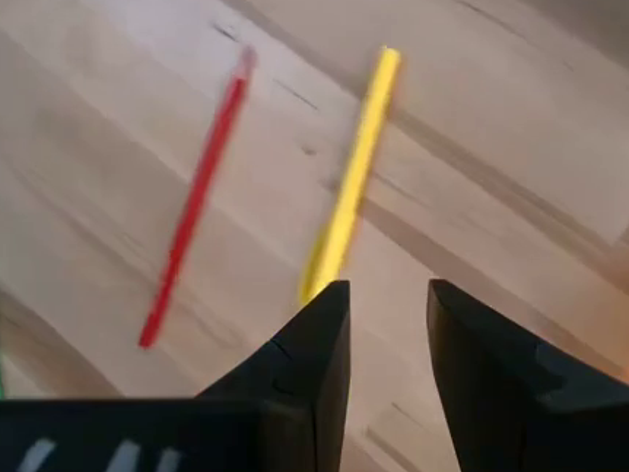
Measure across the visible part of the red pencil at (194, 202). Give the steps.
Physical size ≈ 17.7 cm
Endpoints: (142, 347), (250, 50)
Size in the image = √((250 − 142)² + (347 − 50)²) = 316 px
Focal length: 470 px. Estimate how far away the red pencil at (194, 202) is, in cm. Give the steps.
Depth = focal length × physical size / size in the image = 470 × 17.7 / 316 = 26.3 cm
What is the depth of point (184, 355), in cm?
26.7
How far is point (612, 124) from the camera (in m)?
0.192
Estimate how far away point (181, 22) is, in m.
0.243
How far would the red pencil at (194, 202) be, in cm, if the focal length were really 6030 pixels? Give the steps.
Depth = focal length × physical size / size in the image = 6030 × 17.7 / 316 = 337.8 cm
